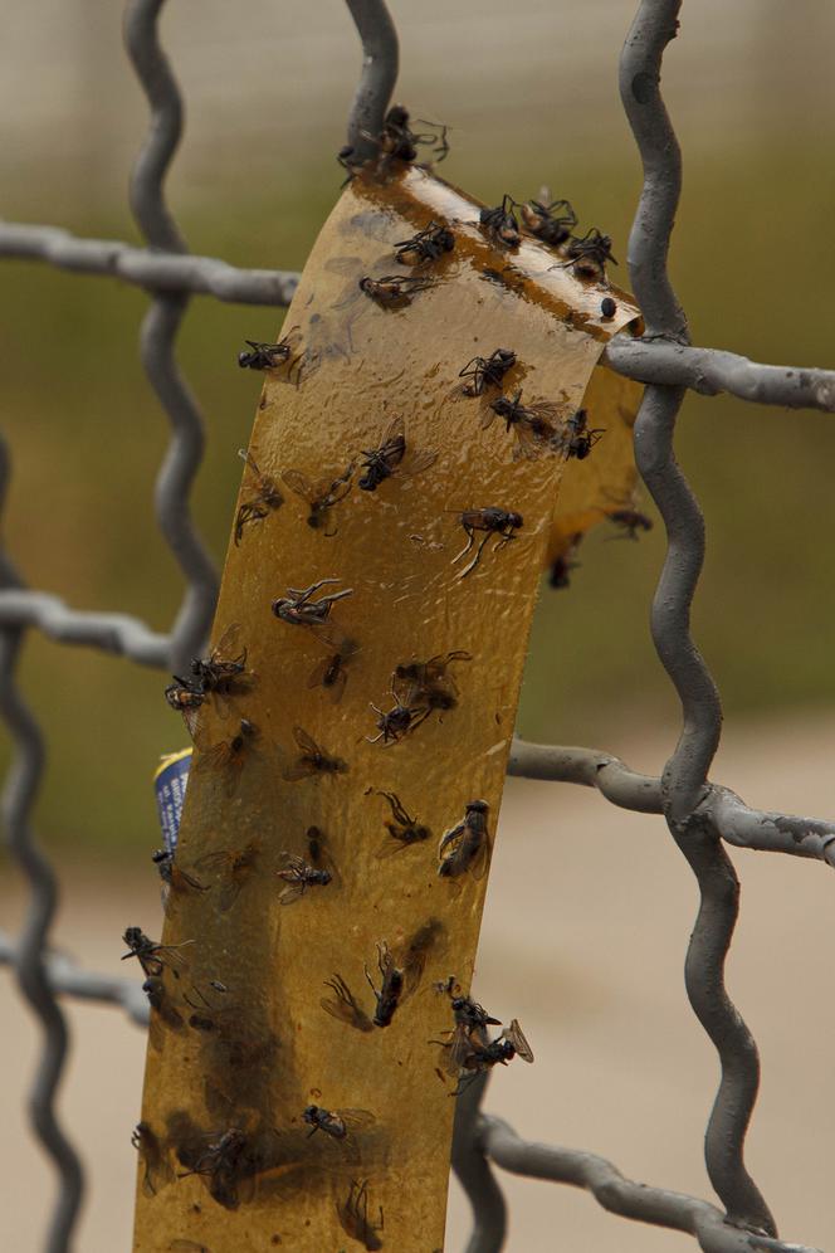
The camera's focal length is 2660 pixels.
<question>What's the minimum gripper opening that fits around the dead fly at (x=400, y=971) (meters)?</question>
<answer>~0.004 meters.</answer>
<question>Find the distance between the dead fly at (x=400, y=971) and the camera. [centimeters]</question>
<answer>~22.6 centimeters.</answer>
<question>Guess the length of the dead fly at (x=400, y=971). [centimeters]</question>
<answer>~1.0 centimeters.</answer>
